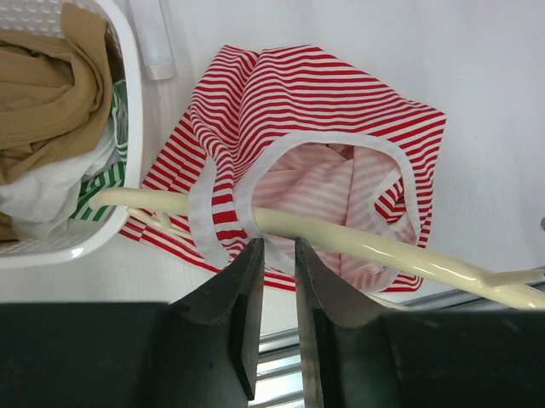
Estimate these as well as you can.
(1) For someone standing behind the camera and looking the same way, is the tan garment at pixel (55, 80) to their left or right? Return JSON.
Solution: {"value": "left"}
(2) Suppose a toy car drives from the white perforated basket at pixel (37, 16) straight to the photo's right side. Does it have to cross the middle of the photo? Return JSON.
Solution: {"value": "yes"}
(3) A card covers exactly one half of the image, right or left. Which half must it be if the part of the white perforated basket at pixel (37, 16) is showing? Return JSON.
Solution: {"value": "right"}
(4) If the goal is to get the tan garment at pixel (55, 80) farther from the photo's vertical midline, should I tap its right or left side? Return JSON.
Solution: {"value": "right"}
